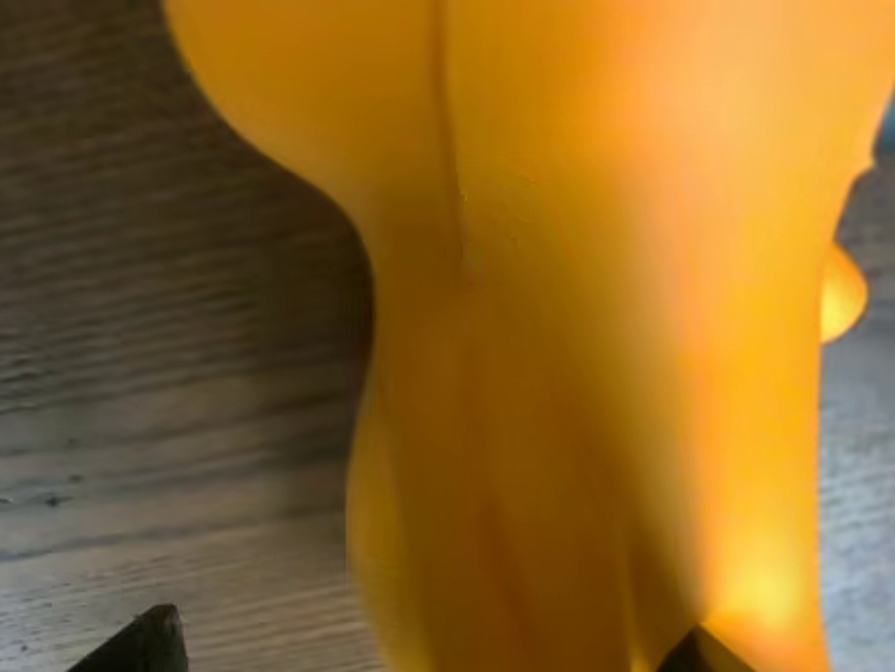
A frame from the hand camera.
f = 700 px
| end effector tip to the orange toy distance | 66 millimeters |
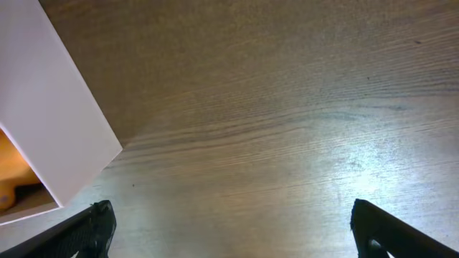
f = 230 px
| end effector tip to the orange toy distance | 251 millimeters |
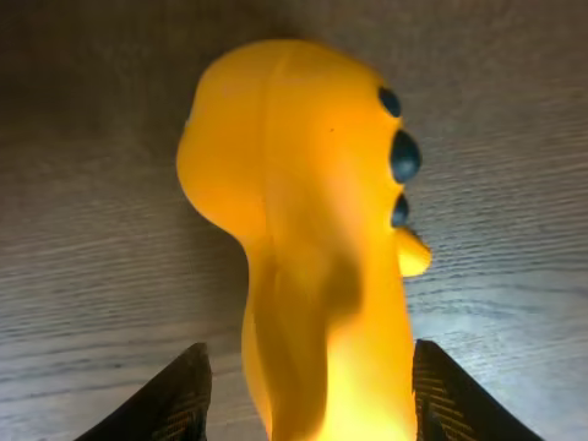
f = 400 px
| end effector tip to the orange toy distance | 50 millimeters |
